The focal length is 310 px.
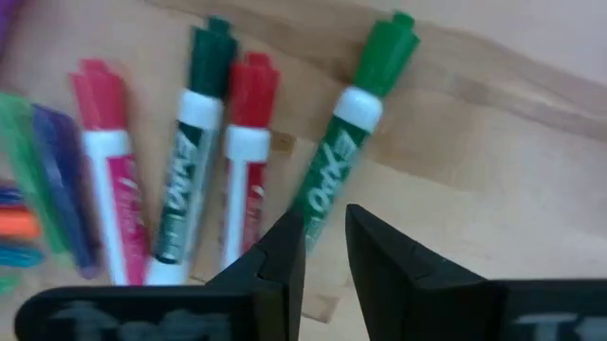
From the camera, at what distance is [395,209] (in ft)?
0.47

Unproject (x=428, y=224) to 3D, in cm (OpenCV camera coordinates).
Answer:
(5.9, 2.6, 14.3)

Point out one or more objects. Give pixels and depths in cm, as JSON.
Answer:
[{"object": "pink-capped marker", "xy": [101, 161], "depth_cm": 13.2}, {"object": "dark green-capped marker", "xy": [193, 152], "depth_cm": 12.9}, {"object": "red-capped marker", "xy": [245, 156], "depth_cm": 12.6}]

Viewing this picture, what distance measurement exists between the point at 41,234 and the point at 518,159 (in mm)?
235

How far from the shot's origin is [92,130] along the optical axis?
0.13 m

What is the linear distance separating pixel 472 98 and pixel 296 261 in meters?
0.10

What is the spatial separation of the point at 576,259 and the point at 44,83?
0.26 metres

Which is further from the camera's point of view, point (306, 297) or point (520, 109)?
point (306, 297)

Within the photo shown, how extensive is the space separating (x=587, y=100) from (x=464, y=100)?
4.7 cm

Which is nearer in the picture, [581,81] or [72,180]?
[581,81]

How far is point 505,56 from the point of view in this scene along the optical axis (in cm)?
12.1

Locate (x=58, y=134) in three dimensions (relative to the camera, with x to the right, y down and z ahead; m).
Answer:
(-0.113, -0.015, 0.141)

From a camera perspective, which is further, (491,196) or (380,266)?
(491,196)

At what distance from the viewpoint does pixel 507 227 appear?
139 mm

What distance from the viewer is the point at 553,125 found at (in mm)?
126

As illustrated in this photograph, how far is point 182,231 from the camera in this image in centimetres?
13.9

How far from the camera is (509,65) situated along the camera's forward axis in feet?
0.40

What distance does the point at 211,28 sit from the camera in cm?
12.0
